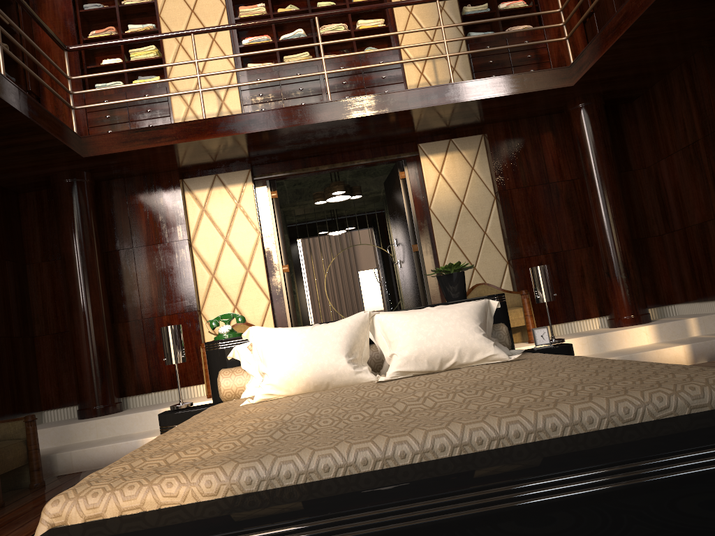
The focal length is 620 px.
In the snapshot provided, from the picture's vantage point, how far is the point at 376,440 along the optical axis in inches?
47.2

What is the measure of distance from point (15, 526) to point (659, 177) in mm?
5182

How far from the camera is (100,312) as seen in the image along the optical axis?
483cm

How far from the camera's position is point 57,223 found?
489cm

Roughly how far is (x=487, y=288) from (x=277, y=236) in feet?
6.20

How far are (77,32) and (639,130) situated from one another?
5.27 m

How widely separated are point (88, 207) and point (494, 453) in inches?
179

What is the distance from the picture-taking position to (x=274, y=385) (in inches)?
91.2

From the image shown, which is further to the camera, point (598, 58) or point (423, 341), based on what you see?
point (598, 58)

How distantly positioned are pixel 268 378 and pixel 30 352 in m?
3.54

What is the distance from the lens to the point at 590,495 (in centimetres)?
94

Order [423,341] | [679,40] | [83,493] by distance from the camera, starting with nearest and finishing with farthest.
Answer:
[83,493] < [423,341] < [679,40]

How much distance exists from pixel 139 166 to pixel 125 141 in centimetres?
41

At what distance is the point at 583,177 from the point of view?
517cm

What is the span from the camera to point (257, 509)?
1.01 meters

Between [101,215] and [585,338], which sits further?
[101,215]

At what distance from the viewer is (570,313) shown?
17.4 ft

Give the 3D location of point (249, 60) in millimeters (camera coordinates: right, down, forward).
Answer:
(-1031, -1986, 5919)

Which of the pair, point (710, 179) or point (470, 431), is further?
point (710, 179)

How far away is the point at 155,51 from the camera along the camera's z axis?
567 centimetres

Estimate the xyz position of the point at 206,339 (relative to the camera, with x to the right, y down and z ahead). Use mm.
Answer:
(-1280, 606, 5242)

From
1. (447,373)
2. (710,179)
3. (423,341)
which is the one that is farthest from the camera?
(710,179)

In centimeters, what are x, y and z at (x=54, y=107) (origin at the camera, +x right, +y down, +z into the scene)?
(-268, -142, 546)
